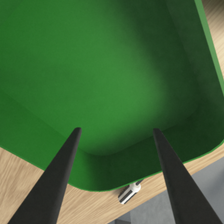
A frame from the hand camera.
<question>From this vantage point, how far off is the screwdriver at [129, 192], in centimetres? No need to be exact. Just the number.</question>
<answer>27</answer>
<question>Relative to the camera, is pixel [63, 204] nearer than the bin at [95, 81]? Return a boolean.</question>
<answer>false</answer>
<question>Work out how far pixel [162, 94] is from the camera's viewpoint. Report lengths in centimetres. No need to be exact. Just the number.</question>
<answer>17</answer>
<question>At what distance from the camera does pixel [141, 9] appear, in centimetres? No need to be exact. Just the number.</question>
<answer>12</answer>
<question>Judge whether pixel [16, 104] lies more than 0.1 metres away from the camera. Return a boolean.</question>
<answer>true</answer>
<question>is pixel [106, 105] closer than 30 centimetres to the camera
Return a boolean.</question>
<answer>true</answer>
